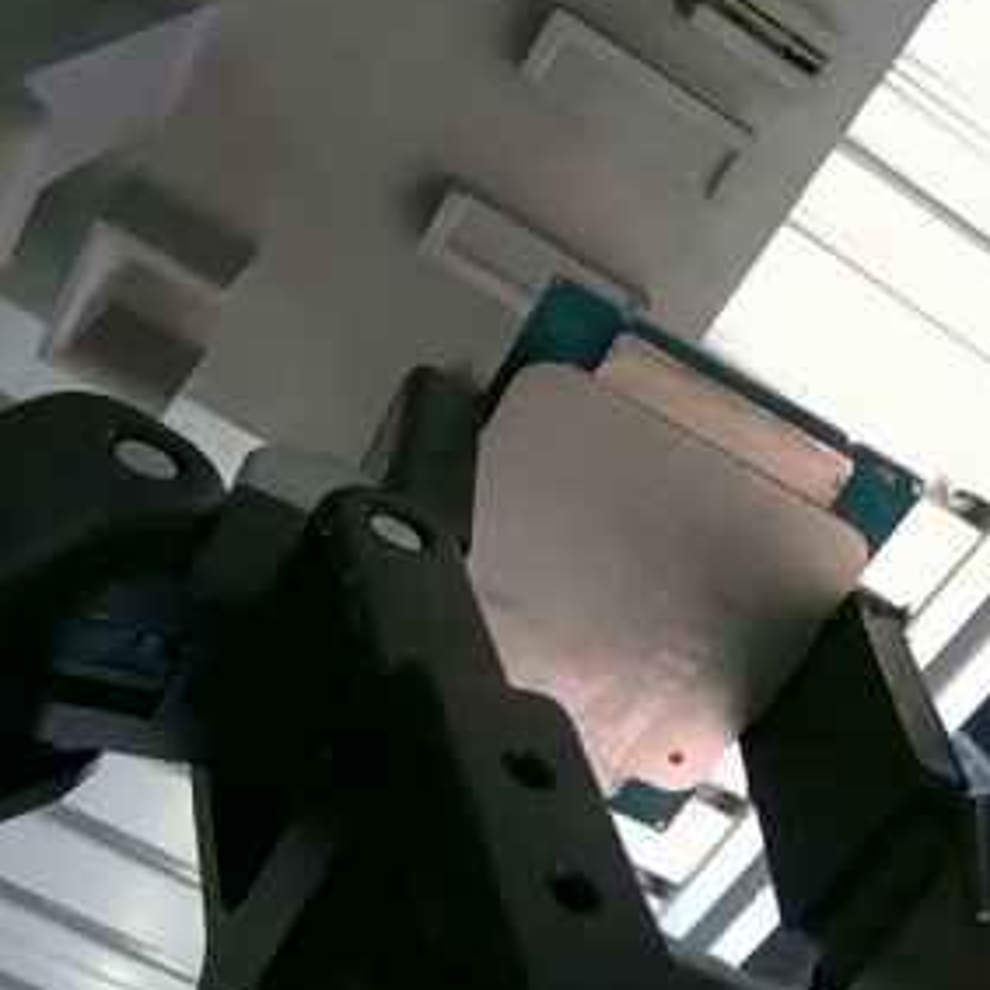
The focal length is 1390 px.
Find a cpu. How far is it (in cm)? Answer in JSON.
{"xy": [694, 568], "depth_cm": 14.3}
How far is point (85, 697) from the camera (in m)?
0.102
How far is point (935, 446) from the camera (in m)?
0.381
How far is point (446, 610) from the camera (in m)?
0.102
